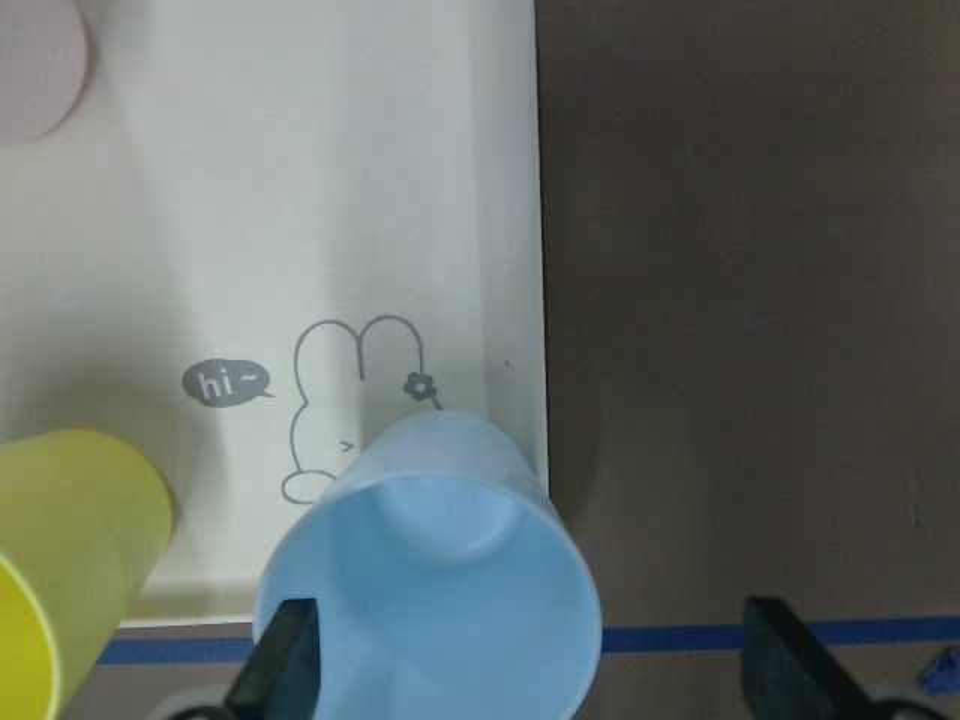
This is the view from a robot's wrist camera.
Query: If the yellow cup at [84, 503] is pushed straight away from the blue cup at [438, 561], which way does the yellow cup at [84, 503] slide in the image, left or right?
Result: Left.
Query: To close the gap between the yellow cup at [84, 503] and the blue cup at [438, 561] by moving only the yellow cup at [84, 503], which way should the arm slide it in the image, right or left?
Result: Right.
